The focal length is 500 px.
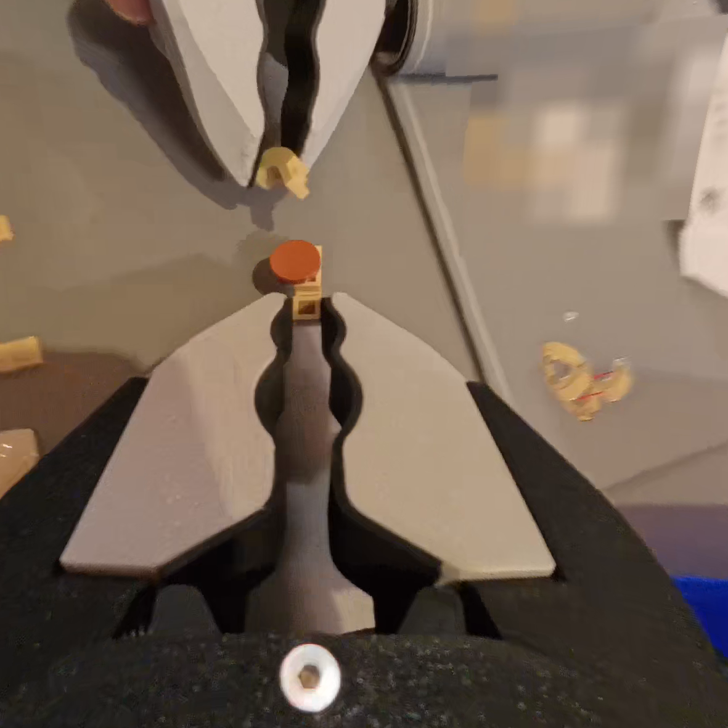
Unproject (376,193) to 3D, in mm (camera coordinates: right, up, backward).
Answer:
(4, 69, -197)

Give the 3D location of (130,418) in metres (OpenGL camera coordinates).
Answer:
(-0.041, -0.009, -0.082)

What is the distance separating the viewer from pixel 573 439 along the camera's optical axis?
201mm

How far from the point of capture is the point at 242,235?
0.17m

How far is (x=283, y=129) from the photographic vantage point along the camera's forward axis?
0.15m

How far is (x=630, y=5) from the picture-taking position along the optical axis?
227mm

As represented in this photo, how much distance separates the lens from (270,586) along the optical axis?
14.8 centimetres

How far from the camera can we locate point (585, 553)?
7.1 centimetres

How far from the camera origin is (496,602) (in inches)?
2.54

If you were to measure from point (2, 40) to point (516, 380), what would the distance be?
220mm

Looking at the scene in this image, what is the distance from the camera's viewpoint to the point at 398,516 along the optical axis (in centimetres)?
7.3

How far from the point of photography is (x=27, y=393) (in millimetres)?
132

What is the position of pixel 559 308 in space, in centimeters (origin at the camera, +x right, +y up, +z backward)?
(7.9, 2.4, -21.5)
